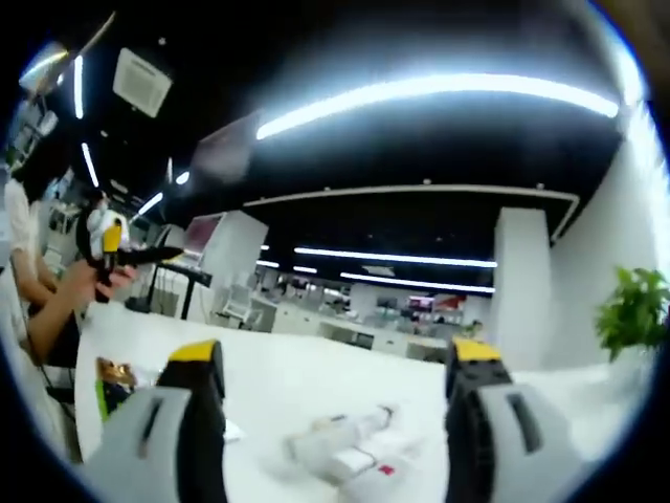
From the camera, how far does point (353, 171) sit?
297.6cm

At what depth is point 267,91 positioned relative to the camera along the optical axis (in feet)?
5.802

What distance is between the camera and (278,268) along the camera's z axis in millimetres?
5375

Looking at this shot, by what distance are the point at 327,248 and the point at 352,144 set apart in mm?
3233

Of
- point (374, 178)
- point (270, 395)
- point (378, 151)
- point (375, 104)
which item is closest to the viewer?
point (270, 395)

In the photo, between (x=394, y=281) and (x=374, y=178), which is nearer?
(x=374, y=178)

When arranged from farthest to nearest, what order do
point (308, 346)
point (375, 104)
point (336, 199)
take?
point (336, 199) > point (375, 104) > point (308, 346)

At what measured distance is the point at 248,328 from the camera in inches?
119.81

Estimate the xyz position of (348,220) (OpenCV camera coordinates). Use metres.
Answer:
(0.294, -0.561, 4.373)

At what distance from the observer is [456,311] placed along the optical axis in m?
4.814

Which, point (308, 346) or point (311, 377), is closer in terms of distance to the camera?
point (311, 377)

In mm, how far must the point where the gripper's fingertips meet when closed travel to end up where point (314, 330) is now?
2692

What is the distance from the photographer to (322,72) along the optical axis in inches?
60.44

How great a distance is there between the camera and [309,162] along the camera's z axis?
2.986 metres

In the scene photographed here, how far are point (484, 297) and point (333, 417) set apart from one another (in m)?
5.931

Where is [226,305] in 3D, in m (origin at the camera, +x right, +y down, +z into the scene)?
(-1.597, 0.853, 2.924)

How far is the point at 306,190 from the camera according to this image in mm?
3692

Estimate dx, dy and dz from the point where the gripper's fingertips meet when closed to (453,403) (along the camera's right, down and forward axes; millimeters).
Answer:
(32, 0, -73)

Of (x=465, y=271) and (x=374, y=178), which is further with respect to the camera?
(x=465, y=271)

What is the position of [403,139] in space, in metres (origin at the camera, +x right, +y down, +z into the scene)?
(0.811, -1.256, 2.221)

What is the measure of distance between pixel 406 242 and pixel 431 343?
8.742 feet

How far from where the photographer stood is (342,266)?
17.853ft

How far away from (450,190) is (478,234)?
151.4 cm

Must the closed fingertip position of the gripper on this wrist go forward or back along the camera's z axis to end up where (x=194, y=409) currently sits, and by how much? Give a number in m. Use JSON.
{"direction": "back", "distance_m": 0.077}

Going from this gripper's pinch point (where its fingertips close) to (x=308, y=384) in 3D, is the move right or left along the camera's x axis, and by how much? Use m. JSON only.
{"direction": "left", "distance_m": 0.067}

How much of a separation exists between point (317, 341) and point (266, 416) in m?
0.835

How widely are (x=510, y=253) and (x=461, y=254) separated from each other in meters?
2.287
